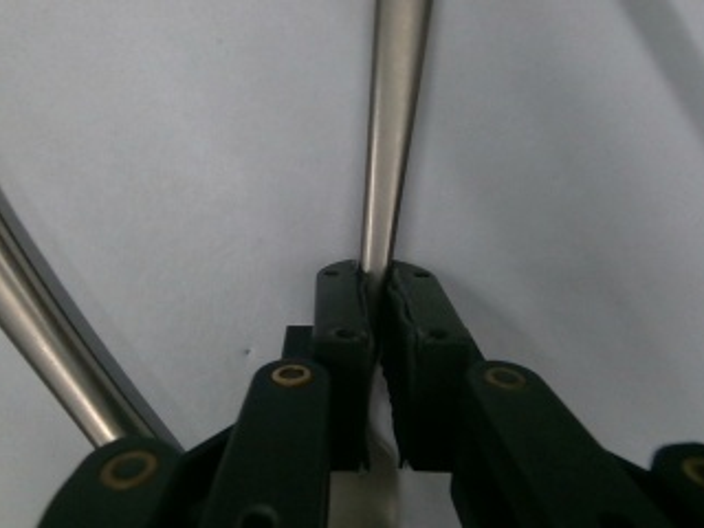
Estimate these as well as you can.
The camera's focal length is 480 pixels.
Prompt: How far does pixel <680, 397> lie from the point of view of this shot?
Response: 0.112 meters

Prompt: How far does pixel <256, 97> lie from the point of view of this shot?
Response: 0.101 meters

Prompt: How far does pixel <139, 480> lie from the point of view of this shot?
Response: 0.050 meters

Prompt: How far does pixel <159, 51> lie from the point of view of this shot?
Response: 0.098 meters

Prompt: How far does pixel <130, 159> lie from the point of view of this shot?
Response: 0.101 meters

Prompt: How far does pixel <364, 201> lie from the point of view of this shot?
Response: 0.102 meters

